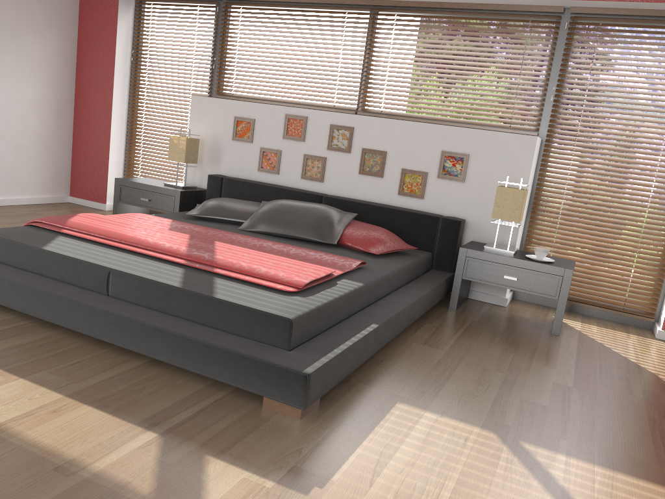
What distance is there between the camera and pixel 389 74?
4561 millimetres

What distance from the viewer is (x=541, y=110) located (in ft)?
13.5

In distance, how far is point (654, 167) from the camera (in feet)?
12.8

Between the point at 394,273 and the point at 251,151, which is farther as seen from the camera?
the point at 251,151

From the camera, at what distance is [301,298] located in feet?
8.17

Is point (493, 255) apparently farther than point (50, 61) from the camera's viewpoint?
No

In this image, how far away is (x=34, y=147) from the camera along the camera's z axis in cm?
542

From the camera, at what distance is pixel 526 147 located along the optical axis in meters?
3.93

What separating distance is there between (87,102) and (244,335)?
432 cm

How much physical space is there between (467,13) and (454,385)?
2.91m

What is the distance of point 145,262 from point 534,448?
185 cm

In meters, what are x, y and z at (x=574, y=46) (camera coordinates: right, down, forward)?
(1.70, -1.42, 4.04)

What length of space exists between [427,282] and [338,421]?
1717mm

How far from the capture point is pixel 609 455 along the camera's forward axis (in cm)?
213

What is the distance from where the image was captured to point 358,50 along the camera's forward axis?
4629mm

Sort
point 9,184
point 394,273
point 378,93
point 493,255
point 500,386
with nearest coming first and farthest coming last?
point 500,386
point 394,273
point 493,255
point 378,93
point 9,184

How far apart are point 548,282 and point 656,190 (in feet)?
3.59

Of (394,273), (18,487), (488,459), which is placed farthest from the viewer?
(394,273)

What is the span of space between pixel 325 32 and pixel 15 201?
3.22m

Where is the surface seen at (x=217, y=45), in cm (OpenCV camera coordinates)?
(-103, -184, 520)

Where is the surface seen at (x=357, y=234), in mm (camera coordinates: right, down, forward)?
(164, -100, 3766)

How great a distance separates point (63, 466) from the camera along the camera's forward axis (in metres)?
1.62

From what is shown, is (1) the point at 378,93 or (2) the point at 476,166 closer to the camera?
(2) the point at 476,166
